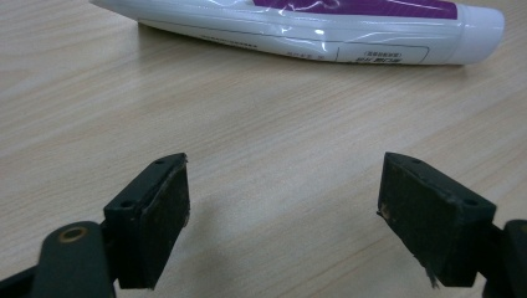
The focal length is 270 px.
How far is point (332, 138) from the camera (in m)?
0.133
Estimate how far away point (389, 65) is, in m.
0.156
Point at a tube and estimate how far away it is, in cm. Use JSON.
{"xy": [311, 27], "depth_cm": 14.2}
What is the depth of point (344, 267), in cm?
10.6
